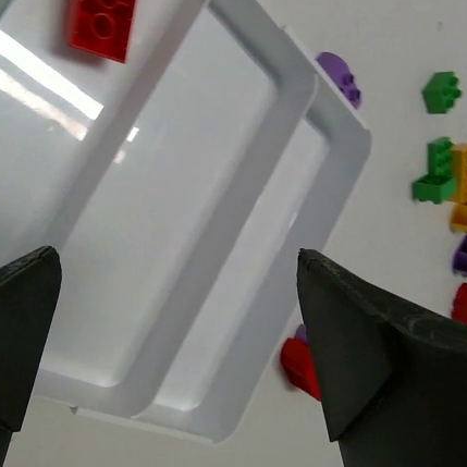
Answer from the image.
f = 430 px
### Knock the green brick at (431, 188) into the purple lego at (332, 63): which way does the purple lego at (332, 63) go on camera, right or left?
left

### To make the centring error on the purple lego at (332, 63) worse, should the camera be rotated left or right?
left

